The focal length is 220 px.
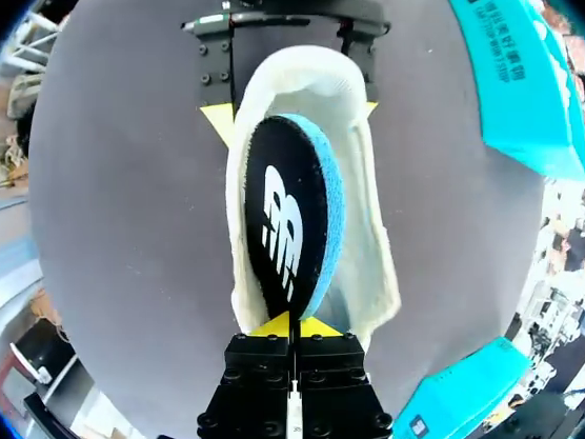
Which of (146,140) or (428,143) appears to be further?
(428,143)

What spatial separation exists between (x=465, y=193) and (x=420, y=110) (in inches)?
4.63

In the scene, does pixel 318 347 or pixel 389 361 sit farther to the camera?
pixel 389 361

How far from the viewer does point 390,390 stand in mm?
274

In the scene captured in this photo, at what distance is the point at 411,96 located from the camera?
18.1cm

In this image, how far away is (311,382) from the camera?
0.202 feet

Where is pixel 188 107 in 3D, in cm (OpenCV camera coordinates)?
(-9.1, -9.9, 16.2)

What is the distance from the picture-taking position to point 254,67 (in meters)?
0.162

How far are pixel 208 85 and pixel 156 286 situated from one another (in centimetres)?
19.2

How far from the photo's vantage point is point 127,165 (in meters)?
0.164

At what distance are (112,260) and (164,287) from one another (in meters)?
0.072

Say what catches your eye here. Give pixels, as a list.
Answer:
- oval black insole (290, 220)

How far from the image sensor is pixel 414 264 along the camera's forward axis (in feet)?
0.725

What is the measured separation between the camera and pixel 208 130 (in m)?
0.169

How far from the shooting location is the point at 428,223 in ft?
0.698

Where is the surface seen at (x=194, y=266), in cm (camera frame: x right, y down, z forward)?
(-9.3, 4.4, 19.1)

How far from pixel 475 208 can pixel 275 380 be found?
301 mm

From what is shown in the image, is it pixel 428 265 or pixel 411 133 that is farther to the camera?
pixel 428 265
